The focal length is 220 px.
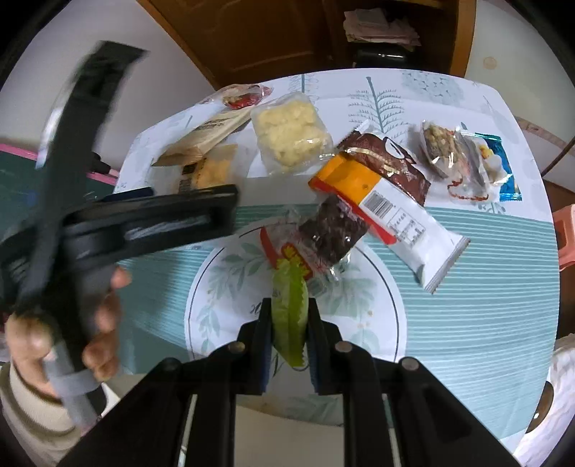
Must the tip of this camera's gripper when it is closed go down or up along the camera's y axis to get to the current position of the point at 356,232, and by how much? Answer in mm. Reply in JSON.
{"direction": "up", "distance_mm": 46}

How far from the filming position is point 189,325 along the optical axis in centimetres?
19.8

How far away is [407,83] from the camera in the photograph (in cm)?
18.0

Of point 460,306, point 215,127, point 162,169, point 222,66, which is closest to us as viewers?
point 460,306

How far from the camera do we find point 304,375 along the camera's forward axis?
15.5 centimetres

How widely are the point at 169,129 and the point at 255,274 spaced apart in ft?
0.98

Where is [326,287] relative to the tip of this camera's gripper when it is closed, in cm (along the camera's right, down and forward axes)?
(2.9, -0.6, 3.6)

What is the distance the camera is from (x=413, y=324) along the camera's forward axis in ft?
0.45

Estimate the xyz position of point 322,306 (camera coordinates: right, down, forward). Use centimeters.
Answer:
(2.7, 4.5, 16.3)

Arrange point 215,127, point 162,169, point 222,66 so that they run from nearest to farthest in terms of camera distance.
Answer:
point 215,127
point 162,169
point 222,66

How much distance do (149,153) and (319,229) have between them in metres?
0.33

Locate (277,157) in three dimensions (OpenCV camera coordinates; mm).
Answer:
(-10, -79, 182)

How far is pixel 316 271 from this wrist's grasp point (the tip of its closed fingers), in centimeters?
4.2

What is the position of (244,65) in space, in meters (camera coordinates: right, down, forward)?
(-0.273, -1.128, 1.002)

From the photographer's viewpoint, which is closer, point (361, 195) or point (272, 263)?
point (361, 195)

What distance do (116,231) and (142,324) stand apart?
0.718 ft

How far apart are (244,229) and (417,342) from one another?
0.576 ft

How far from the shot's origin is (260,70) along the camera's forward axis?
1.04 m

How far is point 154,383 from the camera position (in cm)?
5.2

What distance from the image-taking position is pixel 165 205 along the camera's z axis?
0.282 ft

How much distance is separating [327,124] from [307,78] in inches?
3.96

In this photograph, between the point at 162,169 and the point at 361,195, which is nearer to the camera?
the point at 361,195

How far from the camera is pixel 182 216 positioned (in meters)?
0.10

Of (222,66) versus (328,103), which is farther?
(222,66)

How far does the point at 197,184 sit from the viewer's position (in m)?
0.18

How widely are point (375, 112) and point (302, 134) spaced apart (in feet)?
0.29

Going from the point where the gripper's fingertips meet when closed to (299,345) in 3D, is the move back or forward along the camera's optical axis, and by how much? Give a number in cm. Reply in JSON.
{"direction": "back", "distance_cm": 3.4}
